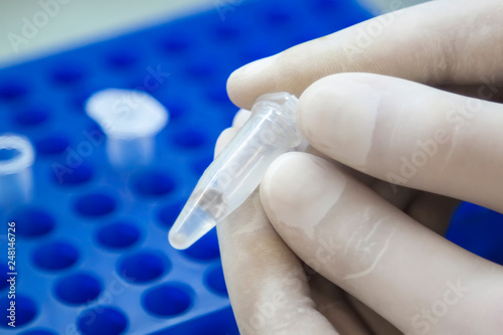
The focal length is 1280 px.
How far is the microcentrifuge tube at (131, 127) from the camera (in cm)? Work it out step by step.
Endpoints: (86, 112), (168, 113)
Real size ~ 2.2 cm
Apparent size = sqrt((168 - 86)**2 + (113 - 112)**2) = 82 px
Depth = focal length * real size / apparent size = 1280 * 2.2 / 82 = 34.3 cm
